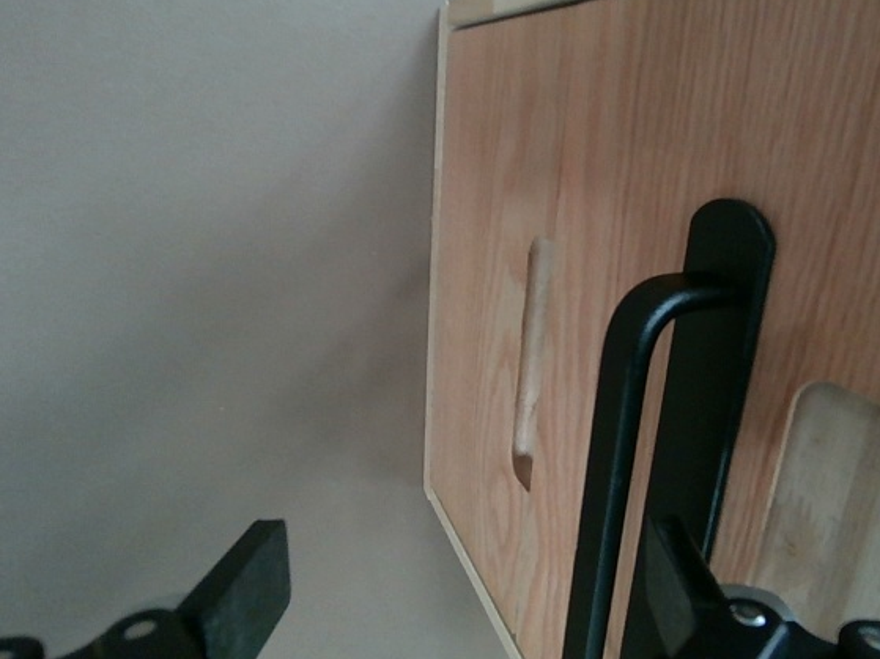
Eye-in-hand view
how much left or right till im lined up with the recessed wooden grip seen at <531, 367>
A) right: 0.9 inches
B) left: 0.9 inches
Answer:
A
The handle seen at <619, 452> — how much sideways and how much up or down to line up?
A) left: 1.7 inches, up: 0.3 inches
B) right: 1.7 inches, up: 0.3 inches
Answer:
B
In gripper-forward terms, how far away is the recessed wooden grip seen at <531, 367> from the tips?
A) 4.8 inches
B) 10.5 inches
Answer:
A
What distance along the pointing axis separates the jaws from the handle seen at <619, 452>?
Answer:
0.4 inches
